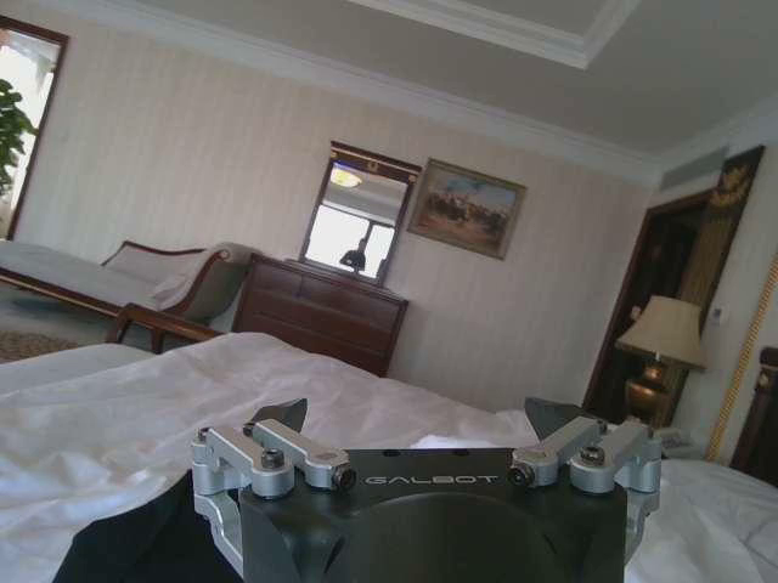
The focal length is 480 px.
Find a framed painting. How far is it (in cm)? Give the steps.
Pixel: (466, 209)
Edge pixels: (418, 194), (514, 223)
Apparent span = √((514 − 418)² + (223 − 194)²) = 100 px
True span ≈ 78.1 cm
Distance = focal length × true span ÷ apparent span = 480 × 78.1 ÷ 100 = 374.9 cm
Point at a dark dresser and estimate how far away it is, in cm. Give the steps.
Pixel: (331, 315)
Edge pixels: (243, 289), (396, 336)
Apparent span = √((396 − 243)² + (336 − 289)²) = 160 px
True span ≈ 111.7 cm
Distance = focal length × true span ÷ apparent span = 480 × 111.7 ÷ 160 = 335.1 cm
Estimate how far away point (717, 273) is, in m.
2.537
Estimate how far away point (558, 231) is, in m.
3.708
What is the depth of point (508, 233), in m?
3.714
